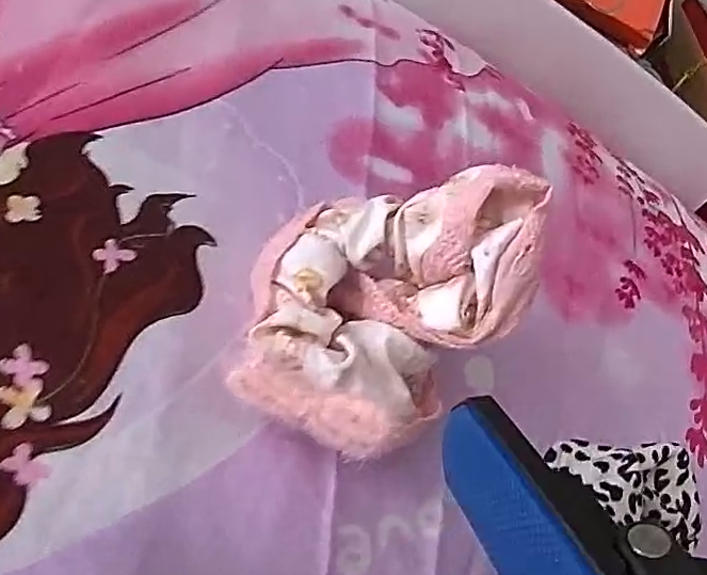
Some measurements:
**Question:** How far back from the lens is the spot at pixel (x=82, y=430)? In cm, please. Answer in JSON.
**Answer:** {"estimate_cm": 14.5}

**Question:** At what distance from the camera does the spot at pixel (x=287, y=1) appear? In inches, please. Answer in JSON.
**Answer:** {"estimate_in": 10.8}

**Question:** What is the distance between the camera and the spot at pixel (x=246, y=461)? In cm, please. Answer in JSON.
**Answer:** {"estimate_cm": 16.3}

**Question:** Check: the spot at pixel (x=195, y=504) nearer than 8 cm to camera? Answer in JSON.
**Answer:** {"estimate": false}

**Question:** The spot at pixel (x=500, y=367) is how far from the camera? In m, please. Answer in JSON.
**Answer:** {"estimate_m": 0.227}

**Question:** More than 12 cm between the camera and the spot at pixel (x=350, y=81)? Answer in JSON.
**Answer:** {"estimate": true}

